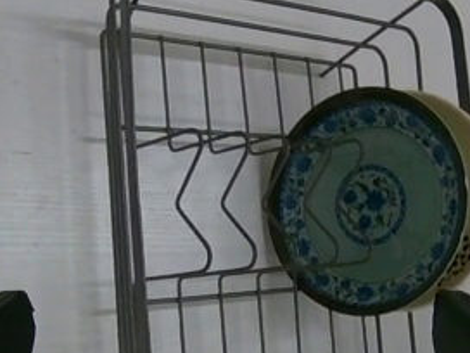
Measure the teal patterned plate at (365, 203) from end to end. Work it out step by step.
Physical span ≈ 14.8 cm
Endpoints: (367, 89), (367, 314)
Apparent span = 314 − 89 = 225 px
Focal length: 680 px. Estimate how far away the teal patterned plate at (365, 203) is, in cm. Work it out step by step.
Depth = focal length × physical span / apparent span = 680 × 14.8 / 225 = 44.7 cm
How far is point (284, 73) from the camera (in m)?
0.524
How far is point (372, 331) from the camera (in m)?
0.540
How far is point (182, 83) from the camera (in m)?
0.475
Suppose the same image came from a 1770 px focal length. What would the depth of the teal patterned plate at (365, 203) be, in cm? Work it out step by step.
Depth = focal length × physical span / apparent span = 1770 × 14.8 / 225 = 116.4 cm
